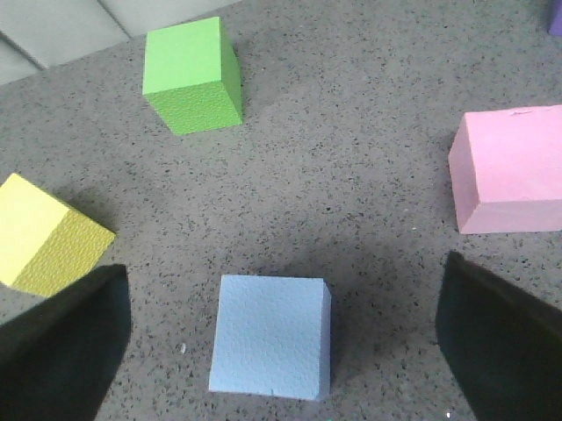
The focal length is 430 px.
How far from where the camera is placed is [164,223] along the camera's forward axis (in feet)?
1.109

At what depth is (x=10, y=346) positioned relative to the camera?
63 mm

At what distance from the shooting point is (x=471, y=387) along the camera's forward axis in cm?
8.6

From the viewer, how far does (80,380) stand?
78mm

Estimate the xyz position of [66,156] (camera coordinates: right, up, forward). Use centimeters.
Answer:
(-19.0, 3.0, 38.2)

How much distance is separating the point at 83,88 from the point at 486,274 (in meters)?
0.415

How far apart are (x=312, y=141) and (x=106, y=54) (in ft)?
0.761

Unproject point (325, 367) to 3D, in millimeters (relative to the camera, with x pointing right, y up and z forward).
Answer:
(25, -100, 245)

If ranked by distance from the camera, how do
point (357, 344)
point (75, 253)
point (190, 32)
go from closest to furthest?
point (357, 344)
point (75, 253)
point (190, 32)

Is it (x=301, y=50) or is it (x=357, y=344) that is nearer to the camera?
(x=357, y=344)

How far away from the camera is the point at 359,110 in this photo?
1.136ft

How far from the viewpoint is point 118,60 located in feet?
1.373

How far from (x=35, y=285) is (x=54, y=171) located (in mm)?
123

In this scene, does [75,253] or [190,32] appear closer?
[75,253]

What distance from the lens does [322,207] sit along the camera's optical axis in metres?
0.319

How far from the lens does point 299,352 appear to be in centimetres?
22.5

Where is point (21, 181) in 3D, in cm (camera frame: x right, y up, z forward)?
(-18.2, 0.6, 30.3)

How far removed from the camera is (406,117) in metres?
0.336

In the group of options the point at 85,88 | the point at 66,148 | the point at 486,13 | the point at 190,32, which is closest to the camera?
the point at 190,32

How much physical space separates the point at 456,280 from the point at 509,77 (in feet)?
0.973

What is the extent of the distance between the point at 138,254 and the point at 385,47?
263 mm

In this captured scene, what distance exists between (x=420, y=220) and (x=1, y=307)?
0.323 meters

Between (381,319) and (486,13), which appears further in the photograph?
(486,13)
